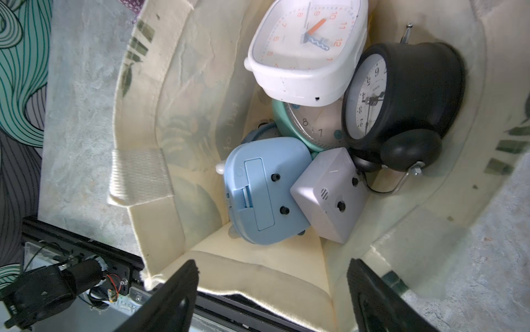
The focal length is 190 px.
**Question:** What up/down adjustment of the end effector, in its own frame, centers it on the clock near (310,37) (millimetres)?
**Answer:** It's 107 millimetres up.

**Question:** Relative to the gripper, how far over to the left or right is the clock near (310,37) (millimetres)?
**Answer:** Approximately 33 millimetres to the right.

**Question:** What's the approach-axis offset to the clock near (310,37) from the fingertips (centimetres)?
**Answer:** Close to 12.7 centimetres.

